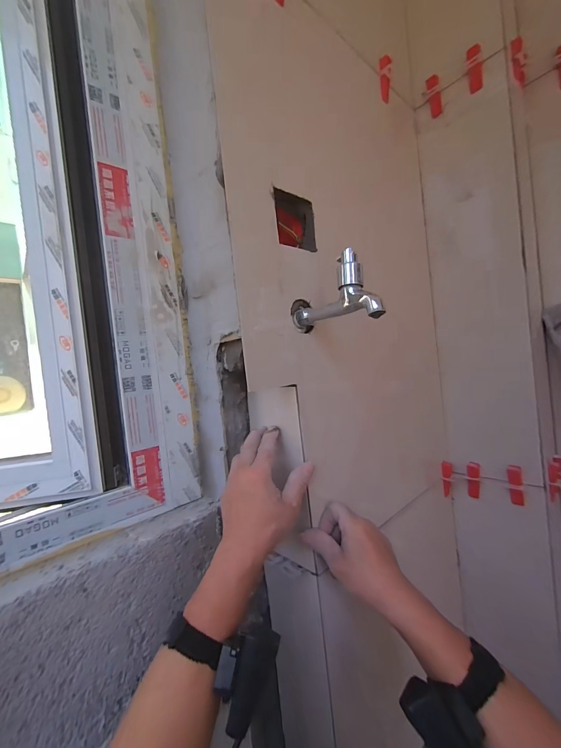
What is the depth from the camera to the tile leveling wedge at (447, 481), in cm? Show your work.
Edges: (447, 461), (448, 497)
Physical size parallel to the image plane ≈ 7.9 cm
Size in the image = √((448 - 447)² + (497 - 461)²) = 36 px
Focal length ≈ 310 px
Distance = focal length · physical size / size in the image = 310 · 7.9 / 36 = 68.0 cm
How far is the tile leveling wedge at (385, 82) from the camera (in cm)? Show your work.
Edges: (386, 54), (384, 103)
Physical size parallel to the image plane ≈ 9.1 cm
Size in the image = √((386 - 384)² + (103 - 54)²) = 49 px
Distance = focal length · physical size / size in the image = 310 · 9.1 / 49 = 57.6 cm
